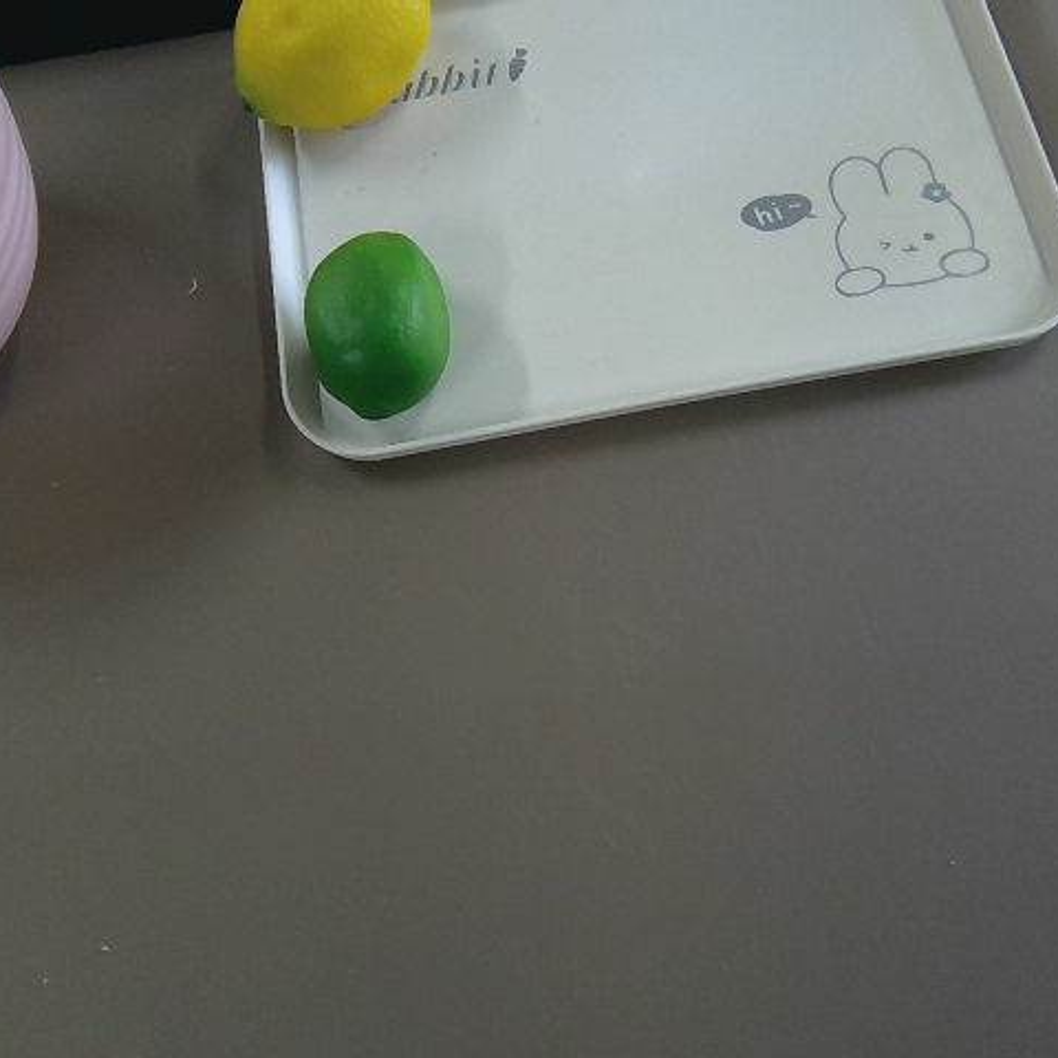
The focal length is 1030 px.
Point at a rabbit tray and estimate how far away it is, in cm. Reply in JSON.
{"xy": [717, 333], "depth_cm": 39.8}
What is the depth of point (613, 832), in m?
0.346
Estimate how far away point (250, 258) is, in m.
0.426
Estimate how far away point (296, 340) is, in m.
0.405
